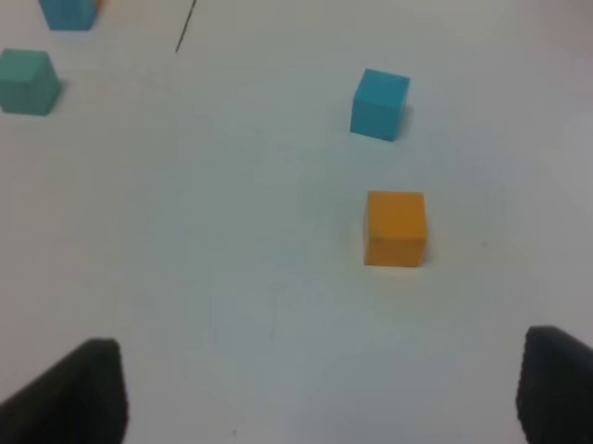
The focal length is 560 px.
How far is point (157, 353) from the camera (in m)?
0.376
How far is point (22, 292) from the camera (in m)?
0.404
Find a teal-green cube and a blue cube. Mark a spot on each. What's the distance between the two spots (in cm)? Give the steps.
Teal-green cube: at (30, 83), depth ≈ 48.4 cm
Blue cube: at (380, 97), depth ≈ 47.1 cm
Difference in the image plane ≈ 29.6 cm
Depth difference = 48.4 - 47.1 = 1.3 cm
Total distance = √(difference in the image plane² + depth difference²) = √(29.6² + 1.3²) = 29.6 cm
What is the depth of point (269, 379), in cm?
36.6
